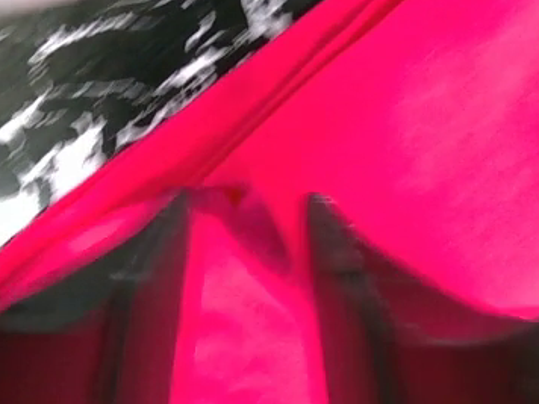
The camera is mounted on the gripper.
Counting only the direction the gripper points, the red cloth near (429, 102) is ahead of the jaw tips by 5.2 cm.
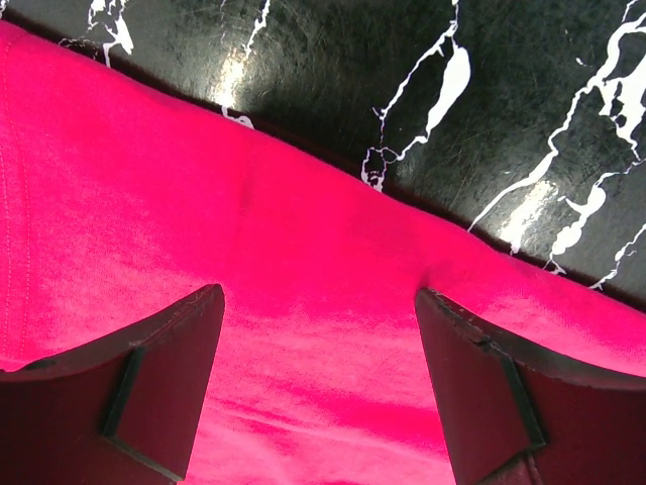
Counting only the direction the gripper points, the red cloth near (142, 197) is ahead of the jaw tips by 2.3 cm.
